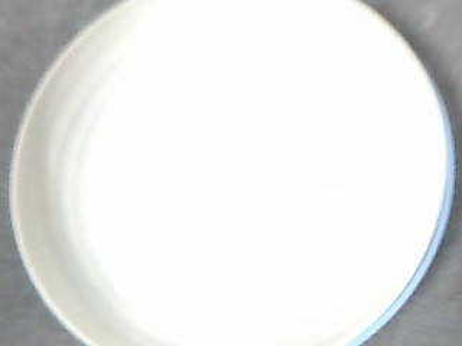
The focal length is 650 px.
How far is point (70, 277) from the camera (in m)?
0.317
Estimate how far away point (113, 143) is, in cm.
34.4
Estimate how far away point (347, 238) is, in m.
0.310
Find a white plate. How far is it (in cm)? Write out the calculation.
Location: (228, 173)
Edges: (9, 178), (454, 178)
Span in the image = 454 − 9 = 445 px
Physical span ≈ 21.8 cm
Distance = focal length × physical span / span in the image = 650 × 21.8 / 445 = 31.8 cm
